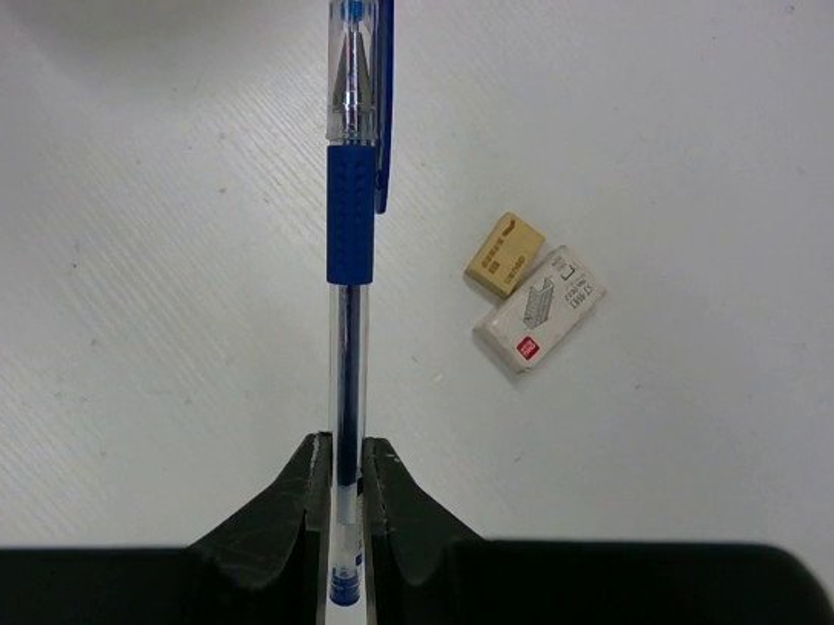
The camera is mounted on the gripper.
What's the actual width across the small cream eraser seen at (560, 291) (inches)?
1.1 inches

Please, the length of the small cream eraser seen at (560, 291)?
1: 4.5 inches 2: 6.5 inches 3: 2.2 inches 4: 3.1 inches
3: 2.2 inches

Who's farther from the camera here, the small cream eraser seen at (560, 291) or the blue pen seen at (359, 106)?
1: the small cream eraser 2: the blue pen
1: the small cream eraser

